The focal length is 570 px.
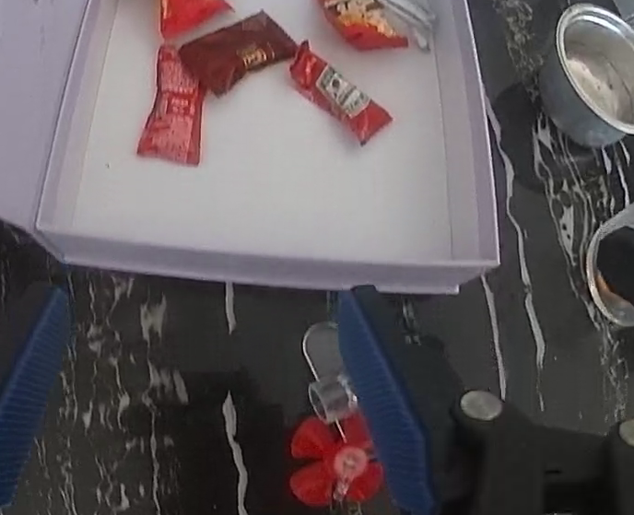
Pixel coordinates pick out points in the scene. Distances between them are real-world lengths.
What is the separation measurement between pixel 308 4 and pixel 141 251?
0.668 ft

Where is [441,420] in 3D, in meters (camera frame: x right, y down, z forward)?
(0.019, 0.025, 0.083)

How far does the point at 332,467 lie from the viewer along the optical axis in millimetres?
276

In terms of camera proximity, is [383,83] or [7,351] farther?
[383,83]

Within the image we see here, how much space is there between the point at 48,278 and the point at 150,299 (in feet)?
0.19

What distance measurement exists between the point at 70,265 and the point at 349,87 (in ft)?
0.62

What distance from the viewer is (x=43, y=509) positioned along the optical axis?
0.25 m

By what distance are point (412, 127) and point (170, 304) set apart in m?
0.18

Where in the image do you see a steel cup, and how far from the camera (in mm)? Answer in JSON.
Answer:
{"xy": [604, 87], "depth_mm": 369}

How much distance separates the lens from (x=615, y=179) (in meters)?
0.37

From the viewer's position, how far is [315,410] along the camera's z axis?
0.29 meters

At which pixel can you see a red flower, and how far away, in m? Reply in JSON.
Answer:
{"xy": [332, 456], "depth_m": 0.278}

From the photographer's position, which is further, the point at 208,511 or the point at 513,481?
the point at 208,511

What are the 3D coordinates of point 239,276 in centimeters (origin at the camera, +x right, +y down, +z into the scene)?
(-4.0, 1.0, 28.9)

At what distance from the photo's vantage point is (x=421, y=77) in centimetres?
34.9

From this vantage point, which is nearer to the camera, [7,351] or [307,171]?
[7,351]

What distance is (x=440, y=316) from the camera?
317mm

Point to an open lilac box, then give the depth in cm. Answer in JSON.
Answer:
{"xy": [272, 263], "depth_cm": 26.4}

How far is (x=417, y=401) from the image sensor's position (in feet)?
0.28

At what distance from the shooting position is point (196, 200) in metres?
0.30
